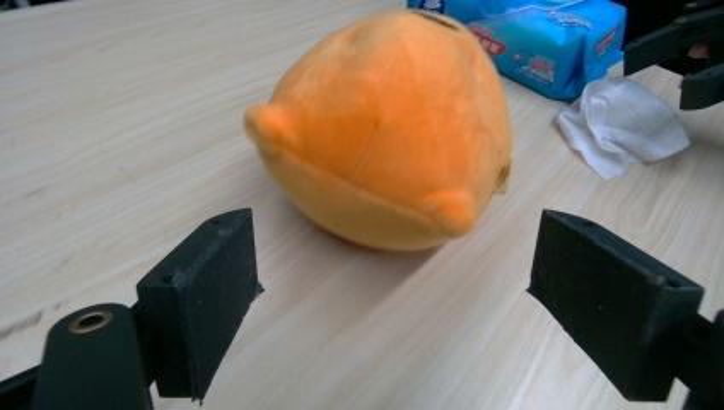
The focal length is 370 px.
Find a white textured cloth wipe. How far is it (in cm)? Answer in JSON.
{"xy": [618, 125], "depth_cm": 30.4}
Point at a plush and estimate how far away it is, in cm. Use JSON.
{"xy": [378, 132], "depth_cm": 15.0}
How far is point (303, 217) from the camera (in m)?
0.226
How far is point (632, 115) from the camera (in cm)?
29.9
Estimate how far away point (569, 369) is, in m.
0.182
